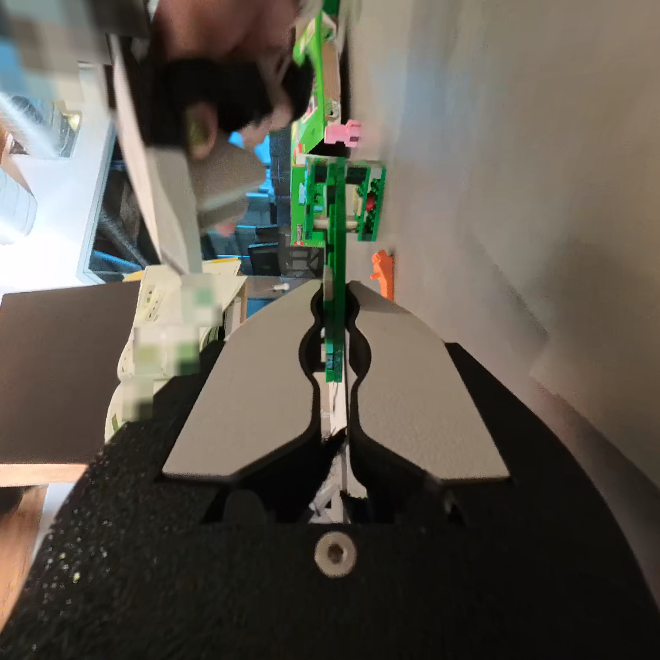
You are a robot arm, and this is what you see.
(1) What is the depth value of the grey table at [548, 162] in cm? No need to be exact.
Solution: roughly 10 cm
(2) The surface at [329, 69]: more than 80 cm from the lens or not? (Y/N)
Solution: N
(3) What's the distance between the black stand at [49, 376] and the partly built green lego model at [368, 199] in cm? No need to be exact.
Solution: roughly 59 cm
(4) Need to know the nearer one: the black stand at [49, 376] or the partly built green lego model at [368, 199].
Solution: the partly built green lego model
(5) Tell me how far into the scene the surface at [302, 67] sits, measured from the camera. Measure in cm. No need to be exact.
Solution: roughly 19 cm
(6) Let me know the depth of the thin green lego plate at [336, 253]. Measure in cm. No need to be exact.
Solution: roughly 10 cm
